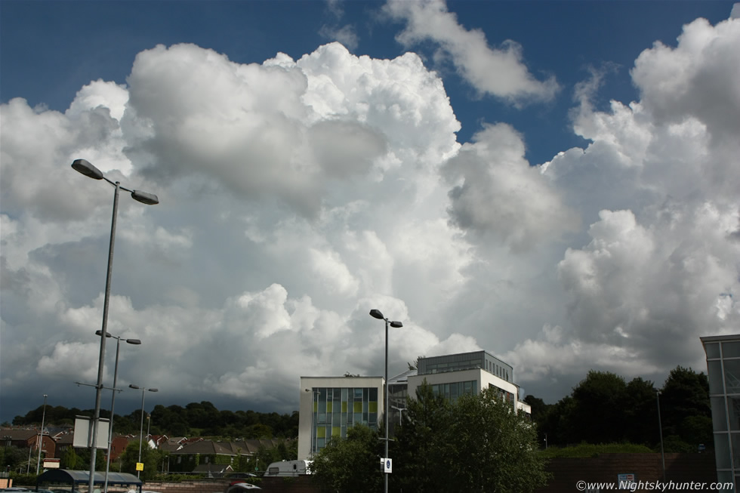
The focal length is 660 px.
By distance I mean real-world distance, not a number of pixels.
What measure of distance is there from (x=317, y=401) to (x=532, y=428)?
46.2 meters

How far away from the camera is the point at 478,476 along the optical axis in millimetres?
31406

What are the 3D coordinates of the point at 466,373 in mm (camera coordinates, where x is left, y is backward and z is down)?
(-9916, -67812, 13065)

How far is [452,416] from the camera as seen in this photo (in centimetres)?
3506

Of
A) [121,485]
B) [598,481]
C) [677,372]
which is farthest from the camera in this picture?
[677,372]

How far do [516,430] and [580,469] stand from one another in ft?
51.8

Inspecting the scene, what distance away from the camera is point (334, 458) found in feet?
153

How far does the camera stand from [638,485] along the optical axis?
140 ft

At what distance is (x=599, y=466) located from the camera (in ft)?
145

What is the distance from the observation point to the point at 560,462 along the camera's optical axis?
45.5 metres

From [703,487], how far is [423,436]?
17419mm

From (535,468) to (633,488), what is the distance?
14.5m

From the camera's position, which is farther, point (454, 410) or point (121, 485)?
point (121, 485)

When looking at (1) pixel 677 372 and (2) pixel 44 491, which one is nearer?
(2) pixel 44 491

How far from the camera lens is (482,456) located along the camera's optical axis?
31.5 m

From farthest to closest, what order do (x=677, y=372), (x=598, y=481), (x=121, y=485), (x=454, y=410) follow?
1. (x=677, y=372)
2. (x=121, y=485)
3. (x=598, y=481)
4. (x=454, y=410)

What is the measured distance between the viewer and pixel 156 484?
73.7 metres

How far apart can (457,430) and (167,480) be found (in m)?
55.4

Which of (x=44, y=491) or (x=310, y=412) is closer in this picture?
(x=44, y=491)

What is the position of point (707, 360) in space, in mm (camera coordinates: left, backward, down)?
(-16759, -32656, 5655)

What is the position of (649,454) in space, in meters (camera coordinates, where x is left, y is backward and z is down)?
(-18.32, -43.12, 13.60)

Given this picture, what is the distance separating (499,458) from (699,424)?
39.1 m

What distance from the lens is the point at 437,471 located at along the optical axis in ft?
110
